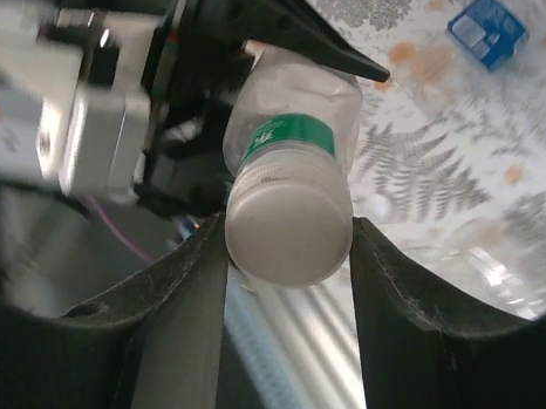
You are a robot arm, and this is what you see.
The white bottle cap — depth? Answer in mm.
134
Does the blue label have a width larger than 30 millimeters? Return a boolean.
True
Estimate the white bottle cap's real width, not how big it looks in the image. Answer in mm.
36
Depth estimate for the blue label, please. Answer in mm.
411
